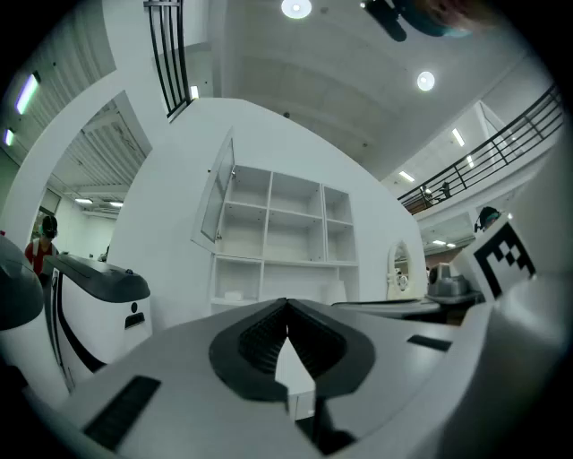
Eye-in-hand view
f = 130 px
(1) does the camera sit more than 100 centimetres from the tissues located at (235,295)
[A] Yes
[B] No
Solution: B
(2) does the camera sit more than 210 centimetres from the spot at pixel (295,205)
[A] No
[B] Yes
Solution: A
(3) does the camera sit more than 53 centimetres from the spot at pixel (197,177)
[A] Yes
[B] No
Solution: A
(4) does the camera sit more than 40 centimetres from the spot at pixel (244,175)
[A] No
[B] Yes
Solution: B
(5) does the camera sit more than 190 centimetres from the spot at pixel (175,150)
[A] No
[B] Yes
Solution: A
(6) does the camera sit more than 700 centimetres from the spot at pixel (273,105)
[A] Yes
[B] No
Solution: B
